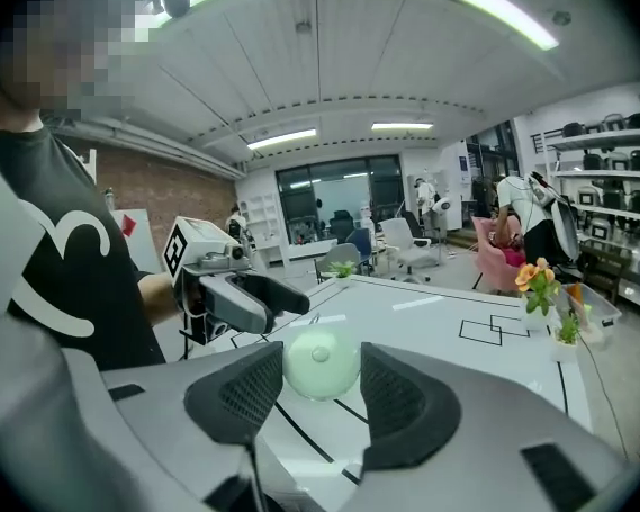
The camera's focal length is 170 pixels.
Q1. Camera-to-small round pale-green tape measure @ (322, 356) range? I need it in feet.
A1. 0.3 ft

Q2. If you measured straight from the small round pale-green tape measure @ (322, 356) to the surface at (235, 129) with a ruler, what would you get? I need it in feet.
A2. 11.4 ft

Q3. With the surface at (302, 120) as zero, what's the depth of the surface at (284, 196)? I need it in feet.
A3. 6.4 ft

Q4. Guess how far the surface at (235, 129) is from the lens. I need it in feet.
A4. 7.7 ft

Q5. In this image, which is closer: the surface at (452, 215) or the surface at (459, 340)?
A5. the surface at (459, 340)

Q6. Find the distance between the surface at (459, 340) and the surface at (284, 196). I need it in feet.
A6. 16.5 ft

Q7. How far is the surface at (302, 120) to the surface at (297, 257)? I need it in feet.
A7. 11.0 ft

Q8. Please determine how far apart the surface at (452, 215) and the surface at (270, 232) are. I need it in feet.
A8. 16.6 ft

